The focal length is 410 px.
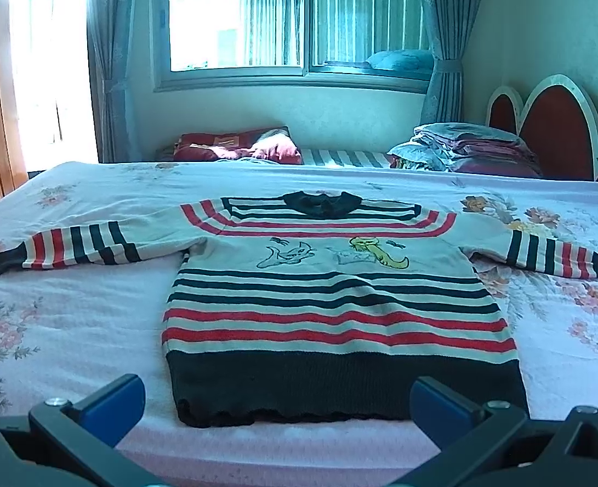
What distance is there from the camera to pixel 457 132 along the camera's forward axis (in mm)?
1636

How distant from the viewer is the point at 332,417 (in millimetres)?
362

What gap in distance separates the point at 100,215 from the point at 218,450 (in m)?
0.594

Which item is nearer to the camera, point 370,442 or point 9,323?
point 370,442

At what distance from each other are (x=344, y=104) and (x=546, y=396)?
2244 mm

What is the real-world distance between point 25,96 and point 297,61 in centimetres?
231.7

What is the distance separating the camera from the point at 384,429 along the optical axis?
0.350 m

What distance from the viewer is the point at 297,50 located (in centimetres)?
231.8

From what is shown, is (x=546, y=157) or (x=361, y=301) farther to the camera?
(x=546, y=157)

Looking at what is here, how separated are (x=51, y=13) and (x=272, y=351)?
352.2 centimetres

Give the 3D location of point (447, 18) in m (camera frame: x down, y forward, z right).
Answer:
(-1.355, 2.056, 0.888)

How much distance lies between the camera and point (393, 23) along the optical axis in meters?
2.293

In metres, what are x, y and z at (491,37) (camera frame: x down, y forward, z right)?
(-1.316, 2.130, 1.210)

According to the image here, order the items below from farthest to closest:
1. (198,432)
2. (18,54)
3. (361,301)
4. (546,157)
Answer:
(18,54) → (546,157) → (361,301) → (198,432)

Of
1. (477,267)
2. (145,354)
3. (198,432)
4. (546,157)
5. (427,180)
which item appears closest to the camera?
(198,432)

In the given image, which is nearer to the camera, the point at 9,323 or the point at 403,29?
the point at 9,323

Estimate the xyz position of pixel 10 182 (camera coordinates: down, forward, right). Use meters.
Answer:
(-0.491, 2.382, -2.054)

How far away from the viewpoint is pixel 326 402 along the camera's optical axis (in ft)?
1.223

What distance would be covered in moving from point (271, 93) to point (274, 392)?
87.23 inches

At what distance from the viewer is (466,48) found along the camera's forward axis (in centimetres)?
217.6

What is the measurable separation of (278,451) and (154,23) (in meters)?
2.486

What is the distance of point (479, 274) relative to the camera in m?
0.619

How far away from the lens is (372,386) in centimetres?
39.5
